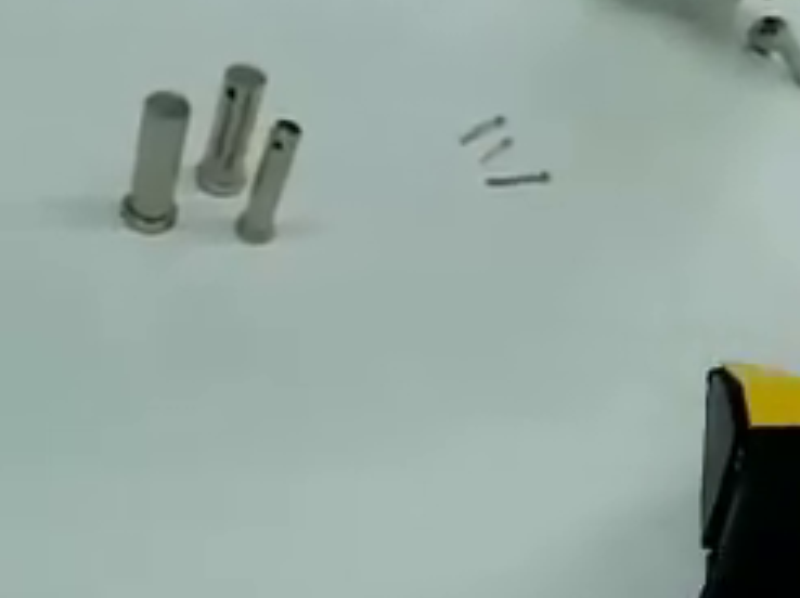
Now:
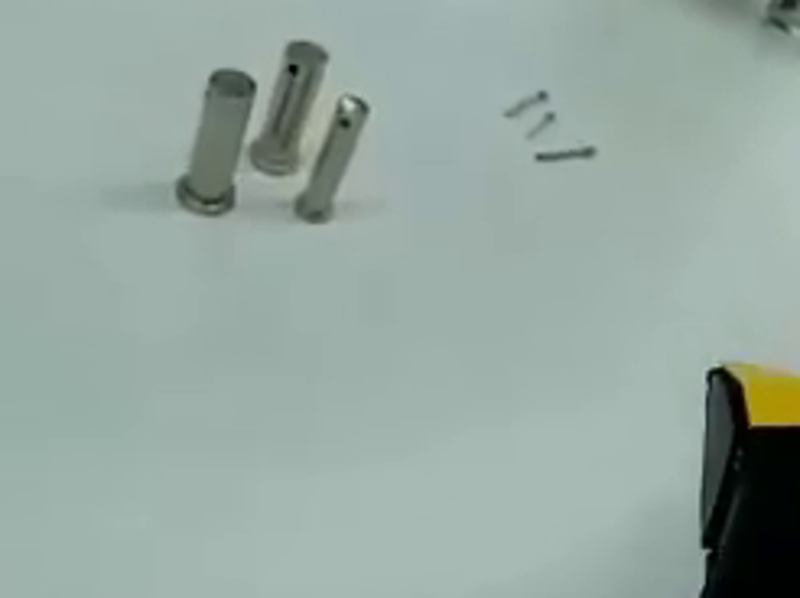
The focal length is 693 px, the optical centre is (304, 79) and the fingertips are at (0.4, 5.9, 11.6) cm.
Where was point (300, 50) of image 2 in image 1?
[239, 73]
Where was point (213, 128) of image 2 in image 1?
[151, 148]
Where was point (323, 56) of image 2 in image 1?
[261, 80]
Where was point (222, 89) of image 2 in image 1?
[159, 110]
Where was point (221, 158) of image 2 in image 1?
[160, 178]
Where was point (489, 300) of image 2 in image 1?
[432, 320]
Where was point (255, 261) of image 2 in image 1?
[202, 279]
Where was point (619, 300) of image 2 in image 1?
[571, 322]
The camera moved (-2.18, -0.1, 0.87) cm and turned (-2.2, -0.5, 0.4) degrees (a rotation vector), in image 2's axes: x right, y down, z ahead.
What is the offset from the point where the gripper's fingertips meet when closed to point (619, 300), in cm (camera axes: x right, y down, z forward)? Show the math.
Same point in image 1: (571, 322)
Lens distortion: too large to triangulate
Depth by eye ≈ 31.7 cm
Right of the camera ≈ 16.2 cm
Down from the camera ≈ 11.4 cm
From the fingertips = (right, down, depth) − fingertips = (16.2, 11.4, 31.7) − (0.4, 5.9, 11.6) = (15.8, 5.5, 20.1) cm
Would closing now pinch that exact spot? no
